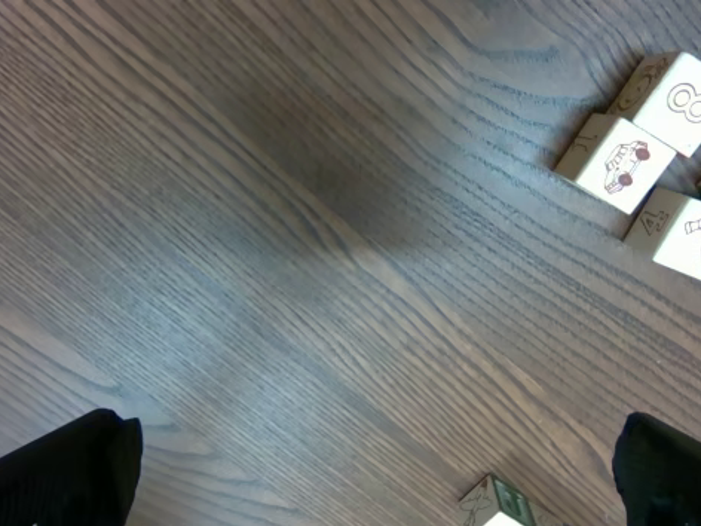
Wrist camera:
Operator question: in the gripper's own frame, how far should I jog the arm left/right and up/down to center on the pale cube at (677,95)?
right 125 mm / up 50 mm
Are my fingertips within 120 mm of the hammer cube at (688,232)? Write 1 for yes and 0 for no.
0
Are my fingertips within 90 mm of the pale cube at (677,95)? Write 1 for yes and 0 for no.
0
